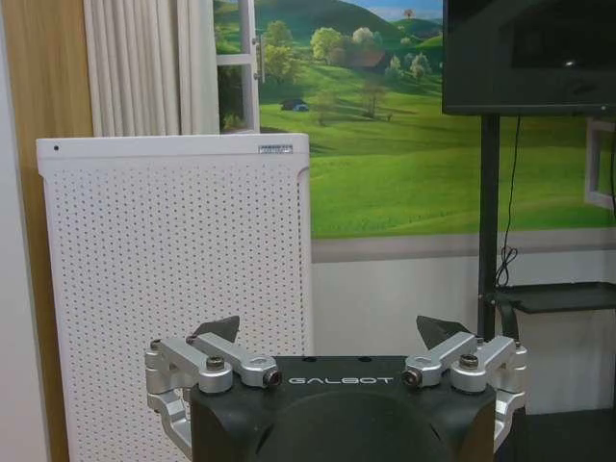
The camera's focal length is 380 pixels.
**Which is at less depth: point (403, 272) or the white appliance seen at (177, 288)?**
white appliance seen at (177, 288)

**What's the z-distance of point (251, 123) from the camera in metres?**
1.3

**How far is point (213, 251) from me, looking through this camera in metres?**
0.8

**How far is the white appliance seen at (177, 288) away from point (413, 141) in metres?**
0.9

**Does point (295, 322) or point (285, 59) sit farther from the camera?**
point (285, 59)

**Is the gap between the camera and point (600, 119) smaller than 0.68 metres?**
No

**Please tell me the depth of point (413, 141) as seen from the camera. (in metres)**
1.3

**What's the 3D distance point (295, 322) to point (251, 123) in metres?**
0.8

